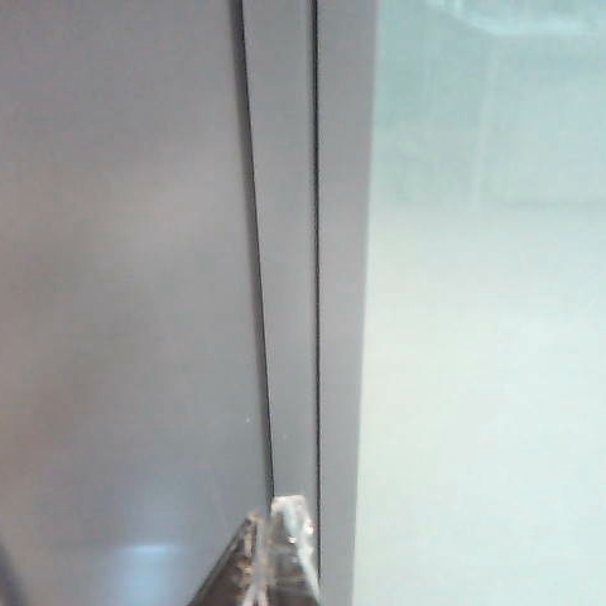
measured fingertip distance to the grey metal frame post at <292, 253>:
194 mm
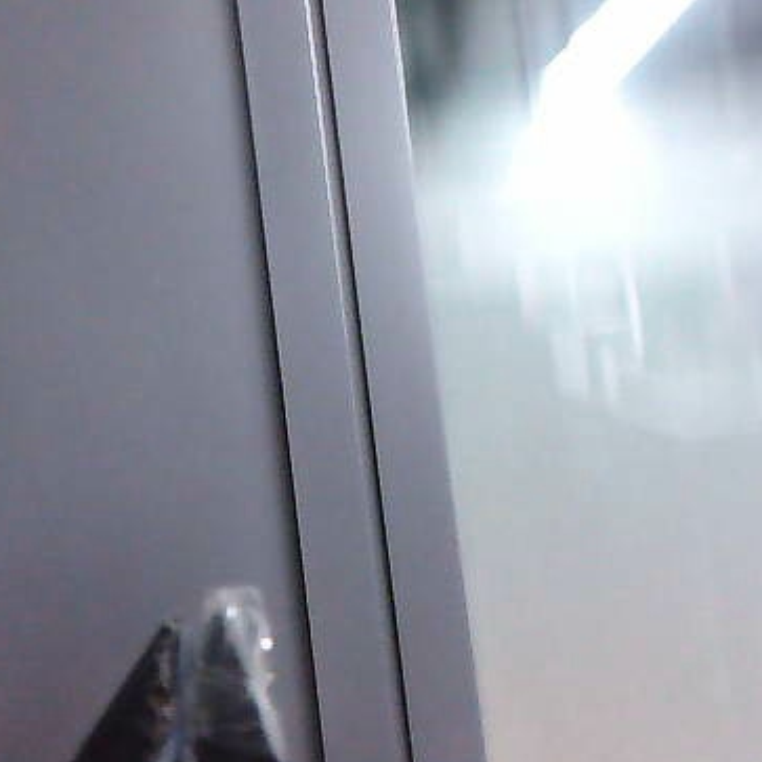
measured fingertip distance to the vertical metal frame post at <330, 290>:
226 mm
